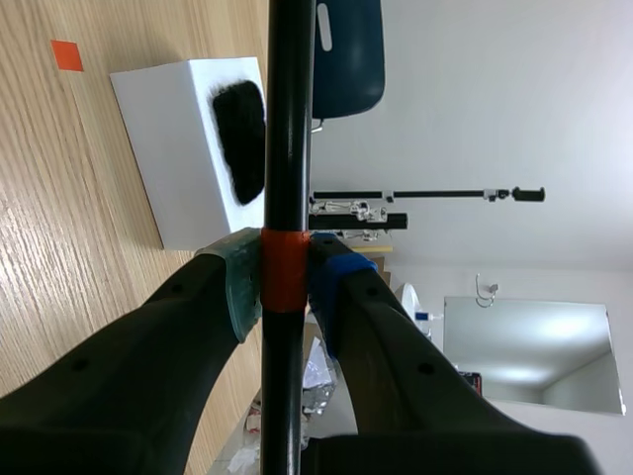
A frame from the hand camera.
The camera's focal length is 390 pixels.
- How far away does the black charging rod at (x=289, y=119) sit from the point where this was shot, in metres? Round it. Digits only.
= 0.1
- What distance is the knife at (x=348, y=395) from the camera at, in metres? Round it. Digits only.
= no knife visible
